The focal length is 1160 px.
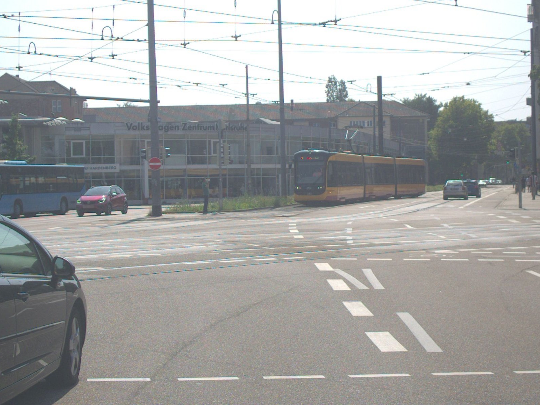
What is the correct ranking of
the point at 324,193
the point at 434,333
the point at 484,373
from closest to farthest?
1. the point at 484,373
2. the point at 434,333
3. the point at 324,193

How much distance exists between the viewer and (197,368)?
393 inches

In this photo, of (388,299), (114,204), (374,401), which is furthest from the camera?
(114,204)

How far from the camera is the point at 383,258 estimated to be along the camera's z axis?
2211 centimetres

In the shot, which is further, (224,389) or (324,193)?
(324,193)

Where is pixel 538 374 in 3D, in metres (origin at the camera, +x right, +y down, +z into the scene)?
(2.23, 1.42, 9.64)

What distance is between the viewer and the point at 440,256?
2289 centimetres

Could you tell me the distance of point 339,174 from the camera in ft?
229

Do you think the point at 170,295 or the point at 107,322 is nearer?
the point at 107,322

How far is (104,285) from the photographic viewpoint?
56.7 ft

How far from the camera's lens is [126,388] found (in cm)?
869

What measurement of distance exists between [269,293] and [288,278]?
1969mm

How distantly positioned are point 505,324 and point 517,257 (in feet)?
32.7

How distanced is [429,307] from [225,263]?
22.9 feet

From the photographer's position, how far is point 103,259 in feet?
75.9

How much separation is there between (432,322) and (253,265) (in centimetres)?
770

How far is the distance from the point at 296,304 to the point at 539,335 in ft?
12.6

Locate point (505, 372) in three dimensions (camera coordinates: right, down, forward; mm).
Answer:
(2016, 1448, 9941)

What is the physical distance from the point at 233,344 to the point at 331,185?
5761 centimetres

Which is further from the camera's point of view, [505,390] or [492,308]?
[492,308]

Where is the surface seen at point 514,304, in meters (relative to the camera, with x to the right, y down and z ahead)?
(3.17, 1.32, 15.07)

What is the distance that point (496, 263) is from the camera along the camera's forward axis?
21276 mm

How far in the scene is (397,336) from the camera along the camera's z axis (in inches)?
472
